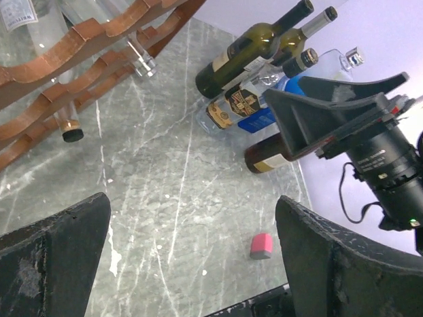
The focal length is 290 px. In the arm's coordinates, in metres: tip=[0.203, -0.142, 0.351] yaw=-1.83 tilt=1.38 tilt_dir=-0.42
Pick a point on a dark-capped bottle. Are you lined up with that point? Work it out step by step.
Dark-capped bottle: pixel (71, 132)
Where the gripper would land if lowered straight down: (38, 261)
Offset right in the image: about -0.007 m (measured in the arm's xy plane; from this camera angle, the point appears right of the landing spot)
Offset up in the image: about 0.171 m
Image right, in the arm's axes = (cos(yaw), sin(yaw)) = (cos(-1.83), sin(-1.83)) = (-0.256, -0.967)
Image up, in the arm's axes = (-sin(yaw), cos(yaw)) = (0.967, -0.256)
Move = offset right * image right + offset up * image up = -0.007 * (-0.256, -0.967) + 0.171 * (0.967, -0.256) = (0.167, -0.037) m
Target = tip + move = (0.203, -0.142) + (0.167, -0.037) = (0.370, -0.179) m
Distance to move = sqrt(0.167^2 + (-0.037)^2) = 0.171 m
Lined up (within 0.02 m)? 0.171 >= 0.02, so no
